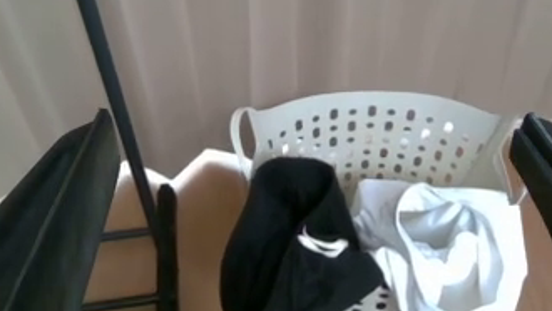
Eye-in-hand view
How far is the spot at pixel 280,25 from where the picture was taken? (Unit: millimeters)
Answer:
1048 millimeters
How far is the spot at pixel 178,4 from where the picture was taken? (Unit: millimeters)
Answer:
1013 millimeters
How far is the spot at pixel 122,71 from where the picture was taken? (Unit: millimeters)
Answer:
1049 millimeters
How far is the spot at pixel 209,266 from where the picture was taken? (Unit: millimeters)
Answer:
1108 millimeters
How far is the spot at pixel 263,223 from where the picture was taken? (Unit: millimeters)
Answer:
728 millimeters
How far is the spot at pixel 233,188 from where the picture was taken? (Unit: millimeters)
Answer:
1257 millimeters
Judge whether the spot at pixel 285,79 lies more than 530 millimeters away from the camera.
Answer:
yes
